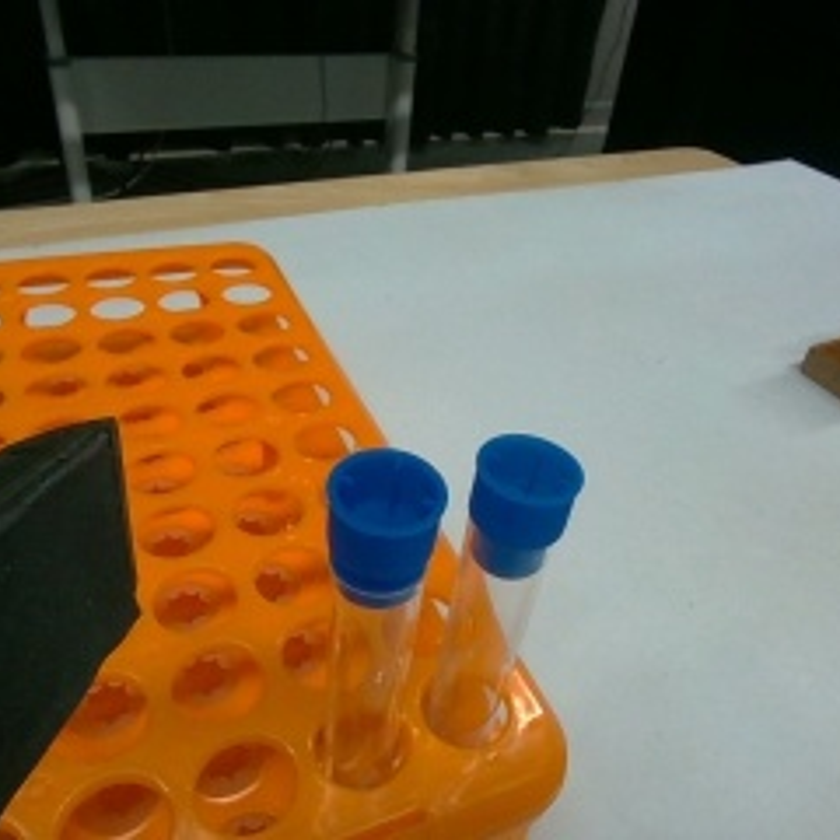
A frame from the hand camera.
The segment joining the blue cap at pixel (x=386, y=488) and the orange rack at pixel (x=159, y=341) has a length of 171 mm.
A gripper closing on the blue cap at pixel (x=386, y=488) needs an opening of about 14 mm.
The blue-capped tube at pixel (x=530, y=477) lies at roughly 118 mm from the camera.
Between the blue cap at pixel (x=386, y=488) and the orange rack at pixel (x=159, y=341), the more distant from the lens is the orange rack.
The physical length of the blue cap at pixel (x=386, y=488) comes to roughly 22 mm.
